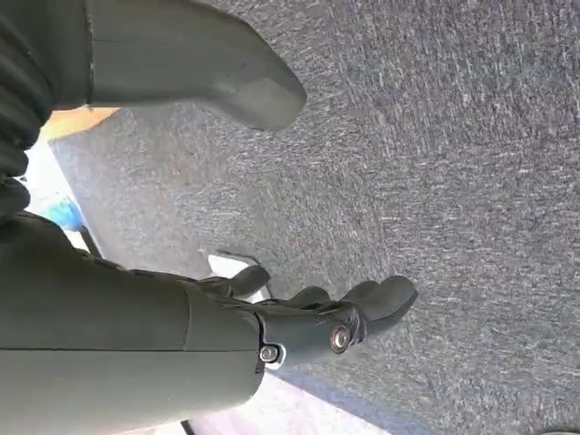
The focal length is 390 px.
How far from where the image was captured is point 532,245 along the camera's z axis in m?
0.617

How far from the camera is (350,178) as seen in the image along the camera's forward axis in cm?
84.1

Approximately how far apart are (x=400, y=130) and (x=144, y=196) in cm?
132.9

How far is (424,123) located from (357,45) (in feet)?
0.603

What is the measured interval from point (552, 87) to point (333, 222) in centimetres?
53.4

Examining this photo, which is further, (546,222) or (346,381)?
(346,381)

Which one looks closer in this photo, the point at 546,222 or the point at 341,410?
the point at 546,222

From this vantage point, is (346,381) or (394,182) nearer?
(394,182)

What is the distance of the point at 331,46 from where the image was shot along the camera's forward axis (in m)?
0.731

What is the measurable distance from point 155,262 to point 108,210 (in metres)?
0.450

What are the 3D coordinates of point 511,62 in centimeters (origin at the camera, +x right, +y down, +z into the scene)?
(30.9, -21.5, 53.0)

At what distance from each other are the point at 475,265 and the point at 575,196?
8.52 inches

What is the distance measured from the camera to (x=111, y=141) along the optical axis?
1751 millimetres

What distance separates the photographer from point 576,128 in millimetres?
507

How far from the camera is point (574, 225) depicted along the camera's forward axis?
558 mm

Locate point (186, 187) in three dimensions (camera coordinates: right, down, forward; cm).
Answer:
(-36.8, -10.8, 141.5)

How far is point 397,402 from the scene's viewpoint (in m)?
1.070

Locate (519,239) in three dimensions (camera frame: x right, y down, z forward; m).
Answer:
(0.379, 0.037, 0.628)

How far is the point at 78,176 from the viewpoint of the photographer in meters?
2.356

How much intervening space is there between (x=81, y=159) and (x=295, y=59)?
5.997 ft

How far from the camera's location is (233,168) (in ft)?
3.742

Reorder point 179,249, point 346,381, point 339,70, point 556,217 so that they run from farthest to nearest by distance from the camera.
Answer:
point 179,249 > point 346,381 > point 339,70 > point 556,217

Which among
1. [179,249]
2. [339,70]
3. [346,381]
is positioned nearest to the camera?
[339,70]
